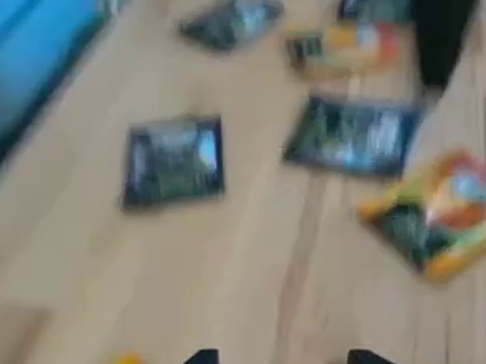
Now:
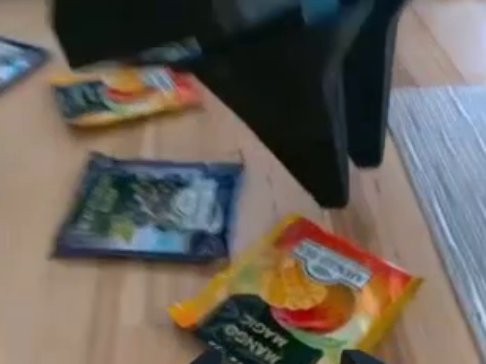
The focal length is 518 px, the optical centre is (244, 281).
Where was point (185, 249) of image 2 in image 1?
[372, 166]
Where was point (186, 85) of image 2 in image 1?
[390, 45]
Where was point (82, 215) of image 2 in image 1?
[303, 135]
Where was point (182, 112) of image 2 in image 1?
[382, 65]
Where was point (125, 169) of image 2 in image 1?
[335, 104]
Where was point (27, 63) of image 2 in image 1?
[268, 16]
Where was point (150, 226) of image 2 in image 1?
[349, 147]
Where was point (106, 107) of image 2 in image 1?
[325, 56]
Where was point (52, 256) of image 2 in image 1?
[282, 162]
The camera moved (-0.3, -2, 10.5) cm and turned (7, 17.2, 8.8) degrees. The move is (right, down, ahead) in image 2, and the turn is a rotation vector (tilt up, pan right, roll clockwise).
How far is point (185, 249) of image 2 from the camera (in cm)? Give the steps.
Same point in image 1: (372, 166)
Lens distortion: small
Corrected for the turn = (372, 166) rotated by (-7, -17.2, -8.8) degrees = (200, 227)
Shift in y = 227 - 249 = -22 px
Pixels from centre = 227 - 281 = -54 px
Depth = (focal length * move down - pixels from centre * move ahead) / shift = (518 * (-2) - (-54) * 10.5) / (-22) = (-1036 - (-567)) / (-22) = -469 / (-22) = 21.3 cm
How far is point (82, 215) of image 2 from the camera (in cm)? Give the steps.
Same point in image 1: (303, 135)
Lens distortion: small
Corrected for the turn = (303, 135) rotated by (-7, -17.2, -8.8) degrees = (129, 204)
Shift in x = 129 - 82 = 47 px
Pixels from centre = 129 - 244 = -115 px
Depth = (focal length * move right - pixels from centre * move ahead) / shift = (518 * (-0.3) - (-115) * 10.5) / 47 = (-155.4 - (-1207.5)) / 47 = 1052.1 / 47 = 22.4 cm
